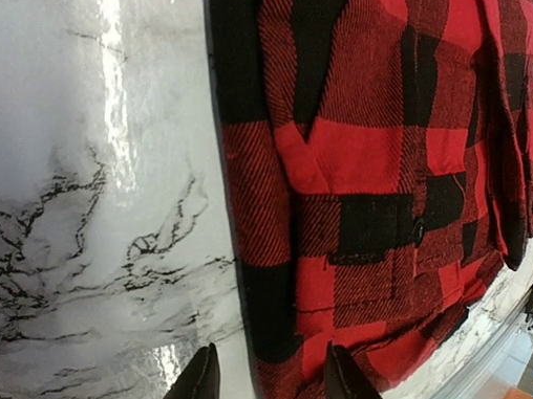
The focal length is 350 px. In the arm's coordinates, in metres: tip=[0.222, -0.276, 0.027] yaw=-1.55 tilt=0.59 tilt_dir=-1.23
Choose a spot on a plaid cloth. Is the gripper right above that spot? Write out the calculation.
Plaid cloth: at (378, 43)
Spot straight below the gripper: (242, 330)
Offset right in the picture ≈ 0.041 m
Offset up in the picture ≈ 0.088 m
Picture right, in the arm's axes = (cos(yaw), sin(yaw)) = (cos(-1.55), sin(-1.55)) = (0.021, -1.000)
Picture up, in the arm's axes = (-sin(yaw), cos(yaw)) = (1.000, 0.021)
Move = offset right · picture right + offset up · picture up = 0.041 · (0.021, -1.000) + 0.088 · (1.000, 0.021) = (0.089, -0.039) m
Target = tip + move = (0.222, -0.276) + (0.089, -0.039) = (0.311, -0.315) m
Distance to move = √(0.089² + (-0.039)²) = 0.097 m
Lined up (within 0.02 m)? 0.097 ≥ 0.02, so no
